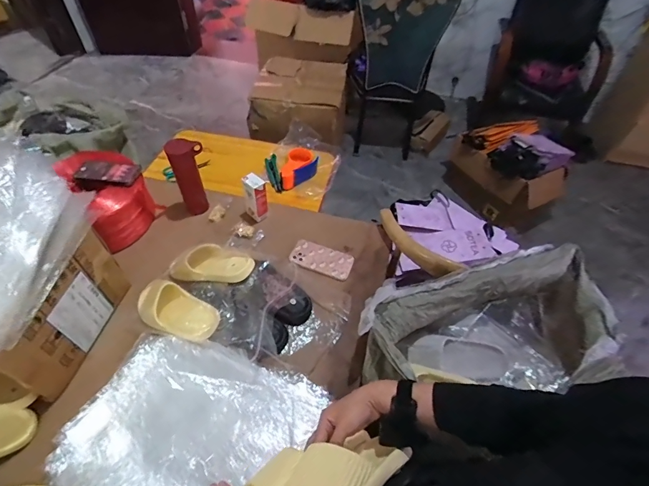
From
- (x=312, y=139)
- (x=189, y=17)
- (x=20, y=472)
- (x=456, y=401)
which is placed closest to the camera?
(x=456, y=401)

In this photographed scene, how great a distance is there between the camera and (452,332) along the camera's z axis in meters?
0.818

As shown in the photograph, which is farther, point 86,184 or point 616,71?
point 616,71

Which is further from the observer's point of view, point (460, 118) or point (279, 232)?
point (460, 118)

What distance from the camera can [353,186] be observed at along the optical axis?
1.878 meters

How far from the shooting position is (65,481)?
58.9 centimetres

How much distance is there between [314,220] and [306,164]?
21.7cm

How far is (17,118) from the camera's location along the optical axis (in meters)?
1.115

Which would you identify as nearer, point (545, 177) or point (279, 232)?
point (279, 232)

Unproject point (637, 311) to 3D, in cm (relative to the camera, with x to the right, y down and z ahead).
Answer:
(124.3, 27.4, 143.7)

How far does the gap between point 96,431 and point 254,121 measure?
1.406 meters

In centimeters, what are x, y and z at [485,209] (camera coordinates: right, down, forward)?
(80.9, -16.7, 181.4)

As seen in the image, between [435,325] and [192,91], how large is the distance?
2199 millimetres

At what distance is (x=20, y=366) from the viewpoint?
0.605 meters

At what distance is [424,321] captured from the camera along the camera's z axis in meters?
0.775

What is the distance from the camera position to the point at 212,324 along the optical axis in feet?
2.315

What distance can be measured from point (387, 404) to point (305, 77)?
1688 mm

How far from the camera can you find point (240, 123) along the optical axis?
2146 mm

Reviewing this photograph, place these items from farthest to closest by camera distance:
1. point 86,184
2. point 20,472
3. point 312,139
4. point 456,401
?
point 312,139
point 86,184
point 20,472
point 456,401

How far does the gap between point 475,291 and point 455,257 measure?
0.212 metres

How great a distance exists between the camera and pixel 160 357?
2.412 feet

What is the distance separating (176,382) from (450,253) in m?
0.770

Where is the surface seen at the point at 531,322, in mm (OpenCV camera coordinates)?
(479, 184, 838)
